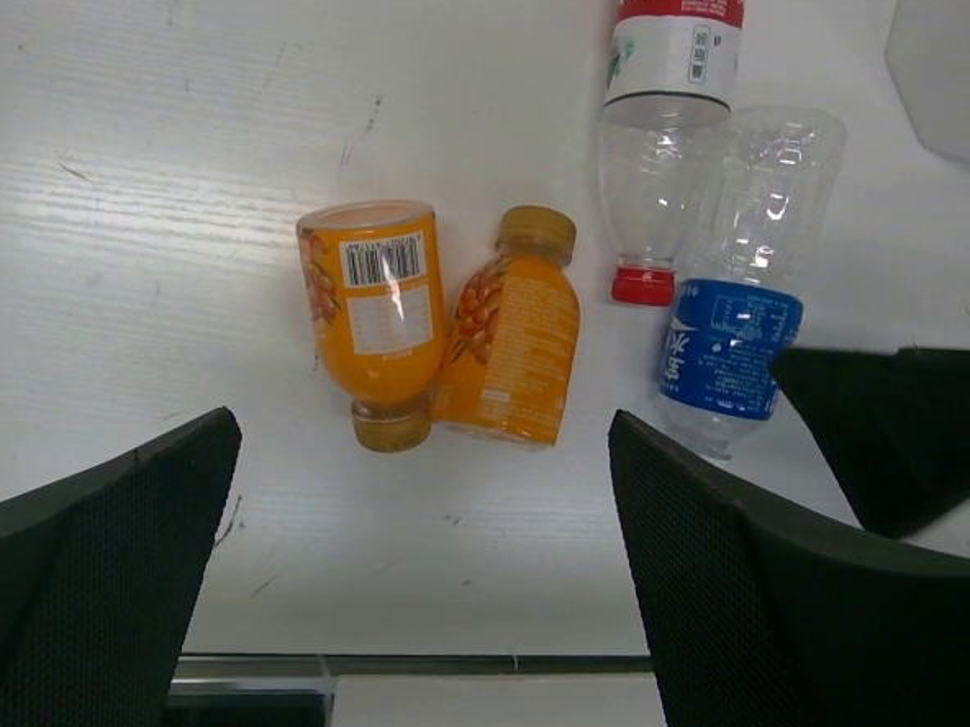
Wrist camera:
Prompt: What is the current distance between the fingertips and the orange bottle seen at (x=516, y=321) in mm?
Response: Looks like 154 millimeters.

Prompt: The blue label, left of the hand or right of it?
Response: right

Prompt: what sideways move puts the gripper in line with the barcode upward in mm?
Response: 21 millimeters to the left or so.

Prompt: How far past the fingertips, in the pointing direction, is the barcode upward in mm?
Response: Looks like 117 millimeters.

